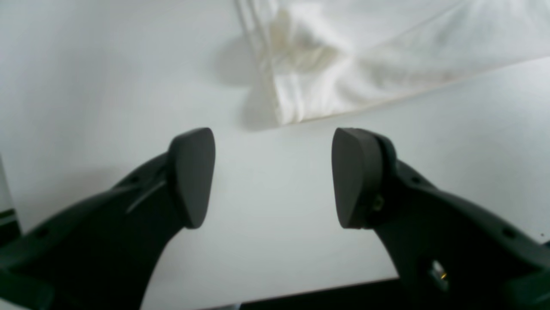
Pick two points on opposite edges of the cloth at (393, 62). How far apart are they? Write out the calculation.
Actual span ≈ 19.6 cm
Edges: (258, 62), (518, 62)
Apparent span = 518 - 258 = 260 px
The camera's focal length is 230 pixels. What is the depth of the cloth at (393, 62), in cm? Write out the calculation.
Distance = focal length × actual span / apparent span = 230 × 19.6 / 260 = 17.3 cm
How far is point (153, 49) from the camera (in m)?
0.20
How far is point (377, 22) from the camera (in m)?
0.18
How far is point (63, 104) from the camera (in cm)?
22.1
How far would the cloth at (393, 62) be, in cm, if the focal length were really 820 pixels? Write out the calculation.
Distance = focal length × actual span / apparent span = 820 × 19.6 / 260 = 61.8 cm
